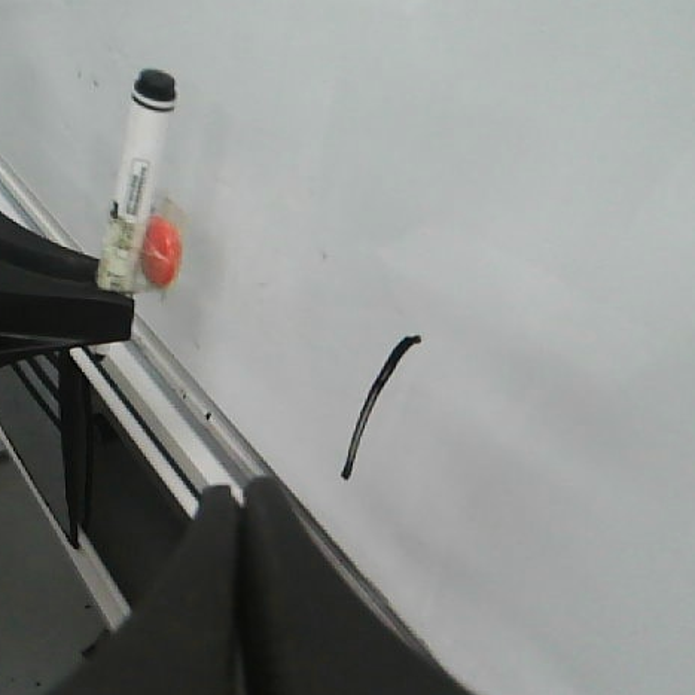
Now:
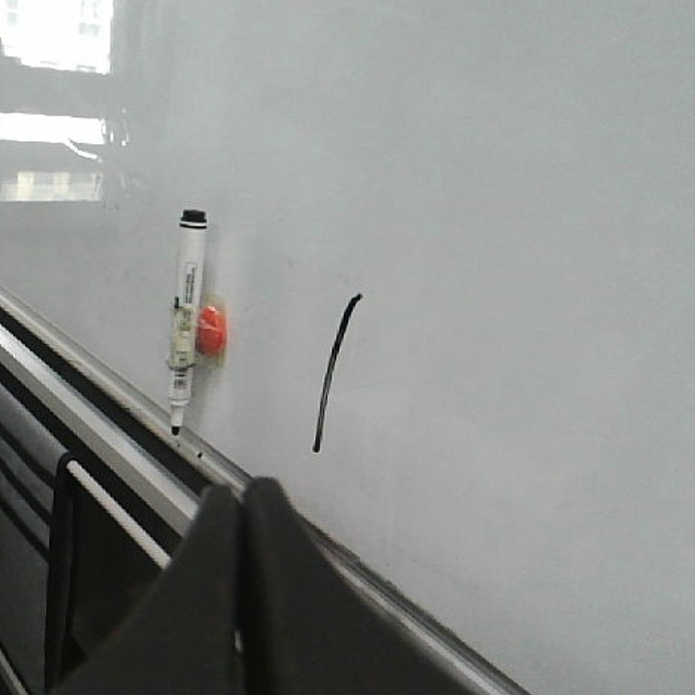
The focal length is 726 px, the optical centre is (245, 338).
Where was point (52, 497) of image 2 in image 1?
[58, 376]
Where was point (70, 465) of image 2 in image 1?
[73, 351]
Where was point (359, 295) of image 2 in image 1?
[416, 337]
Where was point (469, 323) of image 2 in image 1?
[579, 444]
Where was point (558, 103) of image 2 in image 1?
out of view
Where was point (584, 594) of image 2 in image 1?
out of view
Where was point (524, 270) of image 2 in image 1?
[687, 418]
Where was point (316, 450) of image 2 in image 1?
[345, 476]
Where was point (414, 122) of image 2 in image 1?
[541, 123]
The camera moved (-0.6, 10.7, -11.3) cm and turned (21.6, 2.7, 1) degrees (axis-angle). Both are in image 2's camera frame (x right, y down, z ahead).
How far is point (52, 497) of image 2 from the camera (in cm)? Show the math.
Same point in image 1: (58, 376)
Lens distortion: small
With the camera's turn undone = (58, 376) rotated by (-21.6, -2.7, -1) degrees = (3, 677)
Disparity in y = 677 - 497 = 180 px
Pixels from centre = 677 - 338 = 339 px
Depth = (focal length * move down - pixels from centre * move ahead) / disparity = (726 * 10.7 - 339 * (-11.3)) / 180 = (7768.2 - (-3830.7)) / 180 = 11598.9 / 180 = 64.4 cm
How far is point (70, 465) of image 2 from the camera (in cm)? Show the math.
Same point in image 1: (73, 351)
Lens distortion: small
With the camera's turn undone = (73, 351) rotated by (-21.6, -2.7, -1) degrees = (23, 647)
Disparity in y = 647 - 465 = 182 px
Pixels from centre = 647 - 338 = 309 px
Depth = (focal length * move down - pixels from centre * move ahead) / disparity = (726 * 10.7 - 309 * (-11.3)) / 182 = (7768.2 - (-3491.7)) / 182 = 11259.9 / 182 = 61.9 cm
